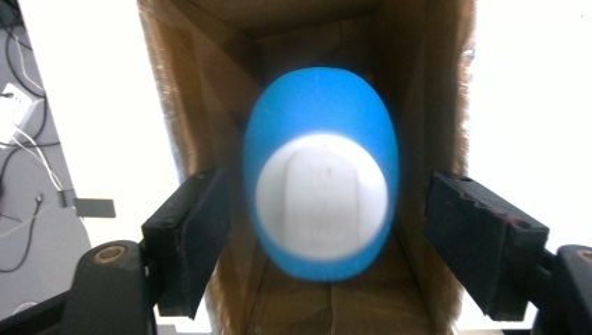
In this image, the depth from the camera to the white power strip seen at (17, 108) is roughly 39.0 inches.
